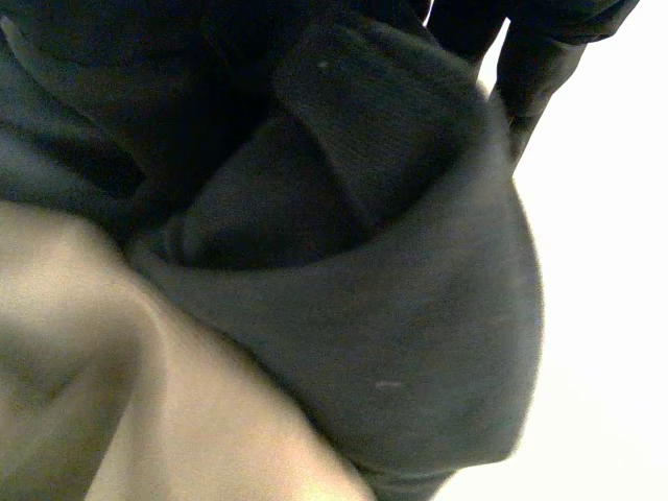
Question: How far away from the viewer does the surface at (573, 141) sit (centimeters)? A rough figure will do.
Answer: 58

Question: The surface at (662, 110) is how far from the camera (centimeters)? A rough figure will do.
Answer: 61

Question: camera to the surface at (644, 20) distance pls
(Unit: centimeters) A rough figure will do.
Answer: 63

